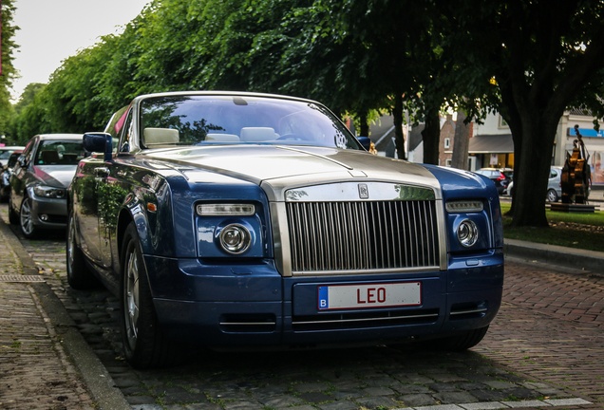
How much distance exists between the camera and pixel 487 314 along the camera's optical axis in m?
3.99

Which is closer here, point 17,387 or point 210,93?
point 17,387

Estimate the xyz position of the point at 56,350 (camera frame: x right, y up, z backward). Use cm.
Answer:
(-152, -90, -427)

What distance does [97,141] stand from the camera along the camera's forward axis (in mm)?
5371

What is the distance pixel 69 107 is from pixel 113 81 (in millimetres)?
11657

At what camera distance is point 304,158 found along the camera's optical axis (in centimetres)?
414

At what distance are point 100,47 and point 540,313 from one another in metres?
37.0

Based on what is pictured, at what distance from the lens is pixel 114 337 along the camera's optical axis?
480 centimetres

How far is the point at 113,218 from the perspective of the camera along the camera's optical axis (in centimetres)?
459

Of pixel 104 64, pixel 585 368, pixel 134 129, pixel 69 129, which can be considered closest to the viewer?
pixel 585 368

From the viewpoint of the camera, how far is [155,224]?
142 inches

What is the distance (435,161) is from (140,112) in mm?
14148

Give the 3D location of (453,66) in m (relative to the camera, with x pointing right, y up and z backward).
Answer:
(3.08, 2.81, -14.09)

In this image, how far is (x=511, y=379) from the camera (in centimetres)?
393

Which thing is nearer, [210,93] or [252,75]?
[210,93]

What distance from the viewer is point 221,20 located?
22922 millimetres

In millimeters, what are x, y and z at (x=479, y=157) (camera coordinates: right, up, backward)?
(13496, 3654, -52750)

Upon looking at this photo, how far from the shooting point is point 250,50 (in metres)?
20.4

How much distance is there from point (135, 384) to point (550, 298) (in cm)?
477

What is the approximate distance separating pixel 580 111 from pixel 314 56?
34.7m

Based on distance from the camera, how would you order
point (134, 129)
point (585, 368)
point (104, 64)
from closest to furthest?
point (585, 368)
point (134, 129)
point (104, 64)

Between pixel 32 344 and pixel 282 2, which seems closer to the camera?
pixel 32 344

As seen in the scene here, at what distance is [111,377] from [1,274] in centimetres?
397
